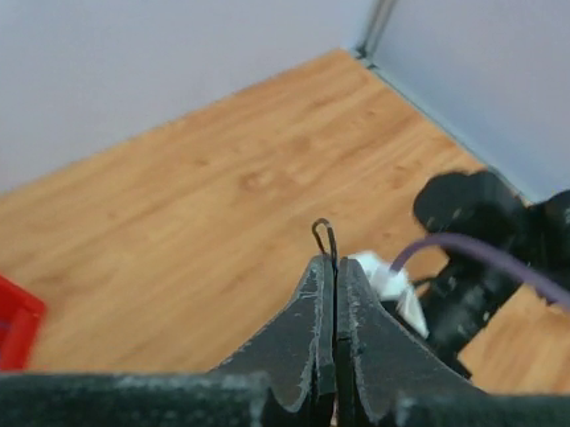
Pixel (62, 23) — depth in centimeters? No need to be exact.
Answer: Depth: 60cm.
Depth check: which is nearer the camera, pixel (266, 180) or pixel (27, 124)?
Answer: Pixel (27, 124) is closer.
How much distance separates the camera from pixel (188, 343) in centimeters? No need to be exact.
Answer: Approximately 65cm.
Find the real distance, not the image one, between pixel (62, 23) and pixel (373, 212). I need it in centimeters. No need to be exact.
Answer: ~47cm
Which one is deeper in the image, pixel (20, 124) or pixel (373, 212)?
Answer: It would be pixel (373, 212).
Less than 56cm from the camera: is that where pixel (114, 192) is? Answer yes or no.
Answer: No
